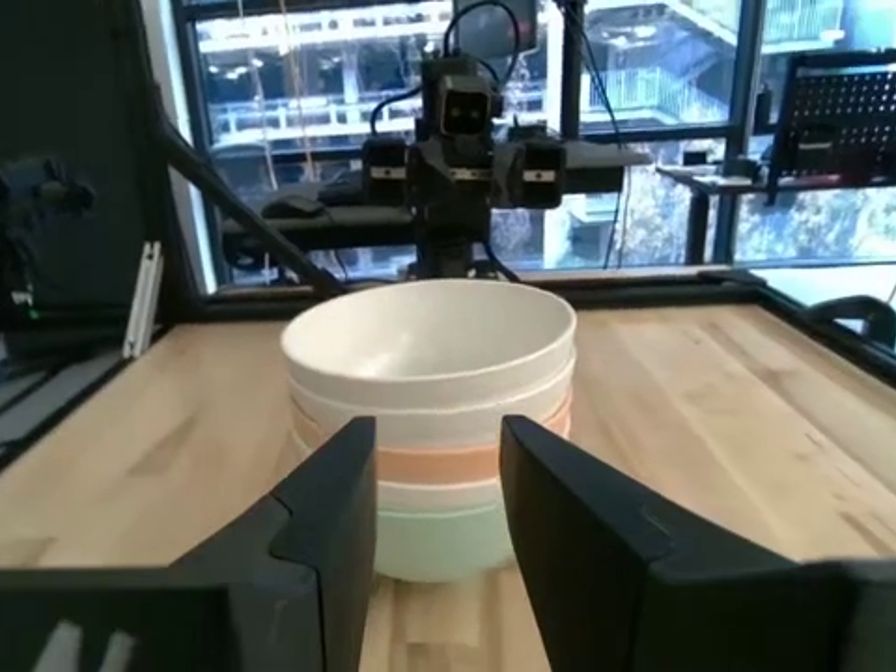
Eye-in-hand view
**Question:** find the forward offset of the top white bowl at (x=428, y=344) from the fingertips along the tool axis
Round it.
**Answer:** around 0.25 m

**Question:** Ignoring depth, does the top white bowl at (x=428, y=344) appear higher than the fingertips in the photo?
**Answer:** yep

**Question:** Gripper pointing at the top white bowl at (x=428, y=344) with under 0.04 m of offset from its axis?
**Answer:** nope

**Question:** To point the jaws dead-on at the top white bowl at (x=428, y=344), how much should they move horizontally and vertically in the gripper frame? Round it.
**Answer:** right: 0.01 m, down: 0.08 m

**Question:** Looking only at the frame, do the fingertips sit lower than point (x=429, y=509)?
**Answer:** nope

